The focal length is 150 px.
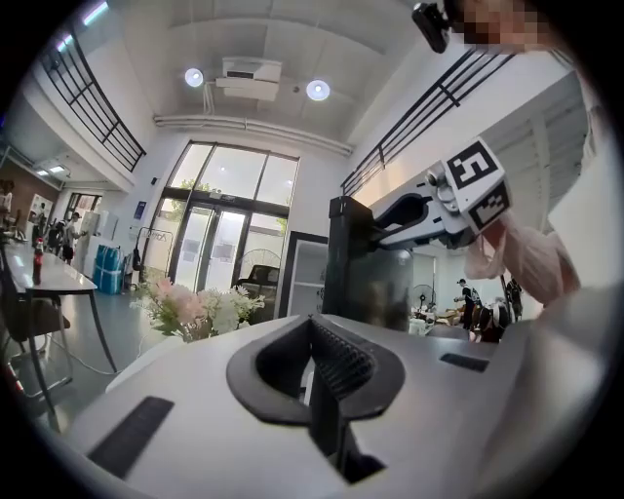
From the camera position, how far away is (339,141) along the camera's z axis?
12.999 ft

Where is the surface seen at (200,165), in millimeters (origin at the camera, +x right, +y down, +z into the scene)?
(-3117, -2234, 3314)

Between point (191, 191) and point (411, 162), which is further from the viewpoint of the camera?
point (191, 191)

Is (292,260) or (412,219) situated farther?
(292,260)

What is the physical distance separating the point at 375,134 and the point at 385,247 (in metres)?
3.853

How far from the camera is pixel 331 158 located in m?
4.177

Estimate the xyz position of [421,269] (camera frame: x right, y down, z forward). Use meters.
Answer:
(3.919, 0.913, 4.402)

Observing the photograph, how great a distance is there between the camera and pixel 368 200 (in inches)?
94.42

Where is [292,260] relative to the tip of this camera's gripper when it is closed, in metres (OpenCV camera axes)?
(-0.053, -0.011, 0.249)

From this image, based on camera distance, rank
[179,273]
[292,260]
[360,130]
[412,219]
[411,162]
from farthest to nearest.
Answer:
[360,130] → [179,273] → [411,162] → [292,260] → [412,219]

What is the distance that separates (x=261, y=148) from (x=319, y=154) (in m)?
1.764

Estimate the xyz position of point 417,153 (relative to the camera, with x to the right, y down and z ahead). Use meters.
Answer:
(1.363, -1.143, 1.441)

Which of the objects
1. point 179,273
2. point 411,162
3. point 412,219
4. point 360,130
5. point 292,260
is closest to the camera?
point 412,219

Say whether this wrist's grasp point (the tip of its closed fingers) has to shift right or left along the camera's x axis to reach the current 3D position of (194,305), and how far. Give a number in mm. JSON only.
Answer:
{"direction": "left", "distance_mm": 260}

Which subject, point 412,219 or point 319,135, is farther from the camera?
point 319,135

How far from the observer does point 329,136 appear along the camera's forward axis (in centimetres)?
393.0

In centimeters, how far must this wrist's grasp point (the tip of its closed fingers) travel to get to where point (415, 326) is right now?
76.6

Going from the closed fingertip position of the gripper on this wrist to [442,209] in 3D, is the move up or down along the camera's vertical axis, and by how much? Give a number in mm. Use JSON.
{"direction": "up", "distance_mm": 95}

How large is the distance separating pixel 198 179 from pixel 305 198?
9.721 feet

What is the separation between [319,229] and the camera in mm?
3605

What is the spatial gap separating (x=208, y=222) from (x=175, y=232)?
88.3 cm

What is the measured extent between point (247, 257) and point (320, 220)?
1.997 meters

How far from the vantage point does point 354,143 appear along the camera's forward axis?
12.226 ft

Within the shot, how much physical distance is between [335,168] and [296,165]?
3.890 feet

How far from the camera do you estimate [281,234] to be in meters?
3.641

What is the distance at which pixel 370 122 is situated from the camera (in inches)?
114.29

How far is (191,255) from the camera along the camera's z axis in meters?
2.918
